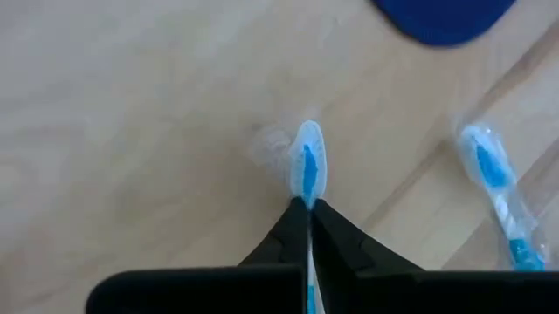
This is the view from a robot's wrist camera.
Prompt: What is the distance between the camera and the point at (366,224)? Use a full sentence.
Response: The photo places the point at (366,224) at a depth of 120 mm.

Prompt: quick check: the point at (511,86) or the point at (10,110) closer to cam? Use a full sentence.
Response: Of the point at (511,86) and the point at (10,110), the lower depth value goes to the point at (10,110).

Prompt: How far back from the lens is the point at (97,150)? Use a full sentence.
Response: From the viewpoint of this photo, the point at (97,150) is 95 mm away.

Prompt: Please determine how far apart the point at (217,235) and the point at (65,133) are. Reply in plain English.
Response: Straight-line distance, the point at (217,235) to the point at (65,133): 62 mm.

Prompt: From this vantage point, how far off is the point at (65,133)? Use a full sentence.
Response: Looking through the camera, the point at (65,133) is about 93 mm away.

